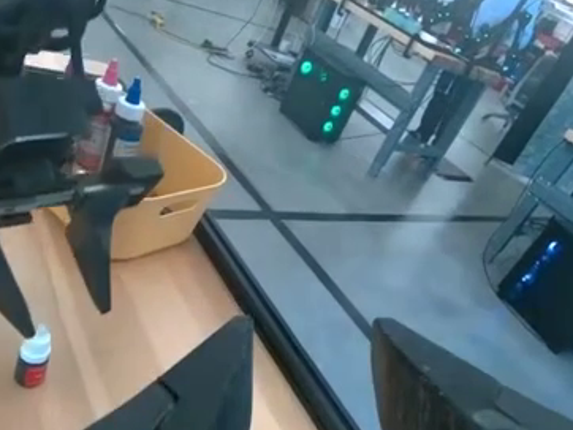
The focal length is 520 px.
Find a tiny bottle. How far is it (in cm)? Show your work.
Location: (35, 350)
Opposite edges: (27, 386), (41, 324)
Apparent size = √((41 - 27)² + (386 - 324)²) = 64 px
Physical size ≈ 4.0 cm
Depth = focal length · physical size / apparent size = 520 · 4.0 / 64 = 32.5 cm
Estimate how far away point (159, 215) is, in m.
0.453
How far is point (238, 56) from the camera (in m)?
4.327
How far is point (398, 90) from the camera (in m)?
3.220
